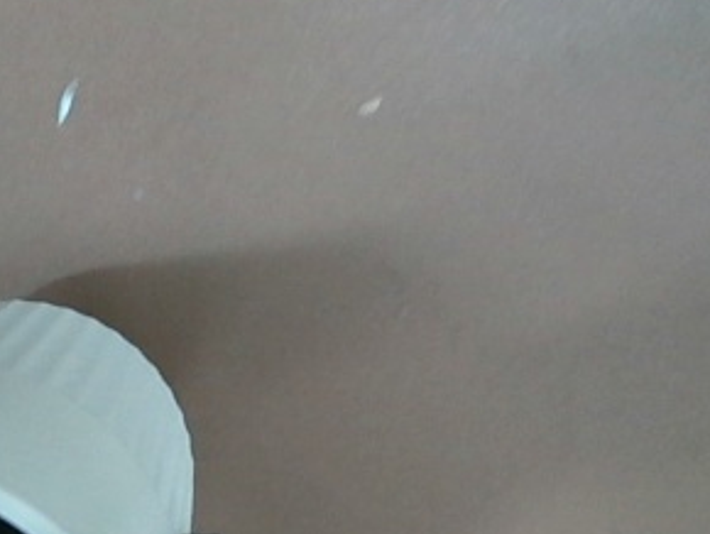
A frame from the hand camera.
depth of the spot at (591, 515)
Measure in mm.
234 mm
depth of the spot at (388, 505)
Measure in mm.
231 mm
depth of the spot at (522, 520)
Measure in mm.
234 mm
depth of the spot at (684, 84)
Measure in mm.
218 mm
